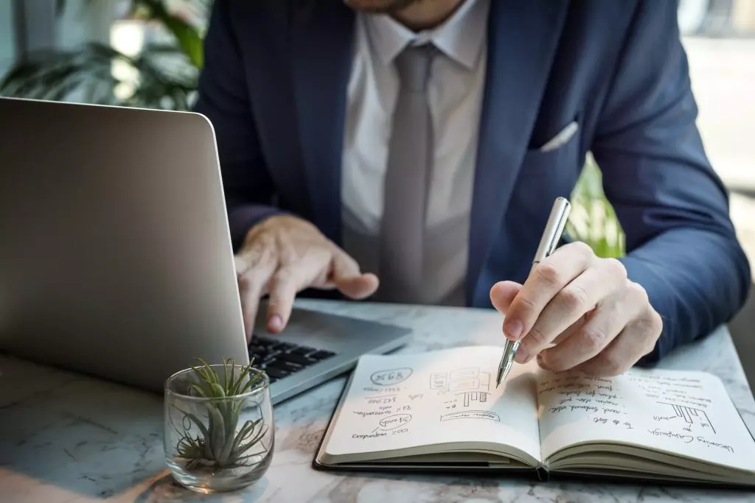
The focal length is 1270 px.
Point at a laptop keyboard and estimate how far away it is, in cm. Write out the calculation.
Pixel: (283, 356)
Edges: (249, 354), (335, 355)
Size in pixels = sqrt((335 - 249)^2 + (355 - 354)^2) = 86 px
True size: about 6.3 cm
Distance = focal length * true size / size in pixels = 1270 * 6.3 / 86 = 93.0 cm
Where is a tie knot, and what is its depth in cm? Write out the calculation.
Pixel: (414, 66)
Edges: (409, 90), (420, 45)
Size in pixels = sqrt((420 - 409)^2 + (90 - 45)^2) = 46 px
True size: about 4.6 cm
Distance = focal length * true size / size in pixels = 1270 * 4.6 / 46 = 127.0 cm
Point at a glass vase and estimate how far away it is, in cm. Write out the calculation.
Pixel: (217, 430)
Edges: (213, 365), (222, 490)
Size in pixels = sqrt((222 - 213)^2 + (490 - 365)^2) = 125 px
True size: about 7.5 cm
Distance = focal length * true size / size in pixels = 1270 * 7.5 / 125 = 76.2 cm
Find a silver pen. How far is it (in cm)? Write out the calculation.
Pixel: (539, 255)
Edges: (497, 386), (563, 197)
Size in pixels = sqrt((563 - 497)^2 + (386 - 197)^2) = 200 px
True size: about 14.0 cm
Distance = focal length * true size / size in pixels = 1270 * 14.0 / 200 = 88.9 cm
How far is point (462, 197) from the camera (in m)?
1.260
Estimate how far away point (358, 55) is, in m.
1.274
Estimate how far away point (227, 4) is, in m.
1.312
